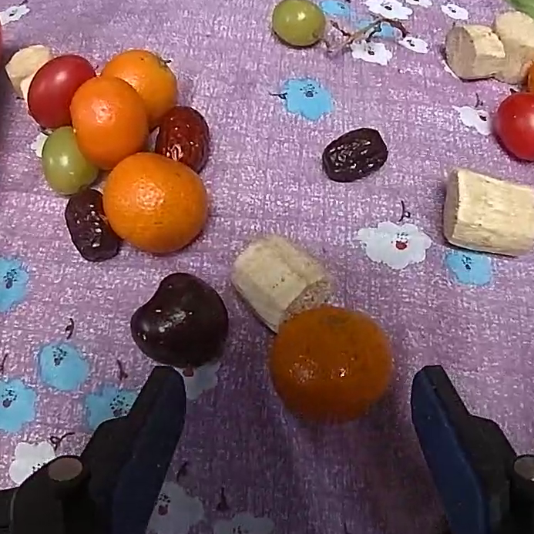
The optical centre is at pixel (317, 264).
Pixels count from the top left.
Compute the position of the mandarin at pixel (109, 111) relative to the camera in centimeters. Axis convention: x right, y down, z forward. (-6.4, -4.8, 14.8)
